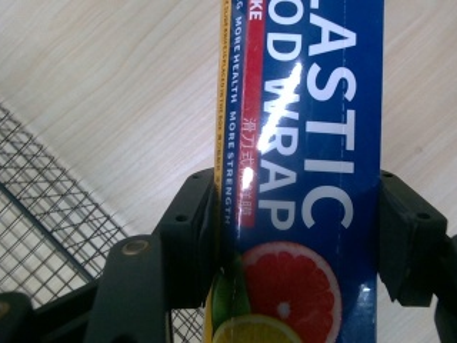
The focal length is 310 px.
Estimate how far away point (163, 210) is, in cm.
25.3
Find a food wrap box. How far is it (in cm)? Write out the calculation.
Pixel: (292, 293)
Edge pixels: (216, 168), (379, 173)
Apparent size = sqrt((379 - 216)^2 + (173 - 168)^2) = 163 px
Physical size: about 4.6 cm
Depth = focal length * physical size / apparent size = 310 * 4.6 / 163 = 8.7 cm
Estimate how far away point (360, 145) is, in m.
0.087
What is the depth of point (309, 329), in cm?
8.0
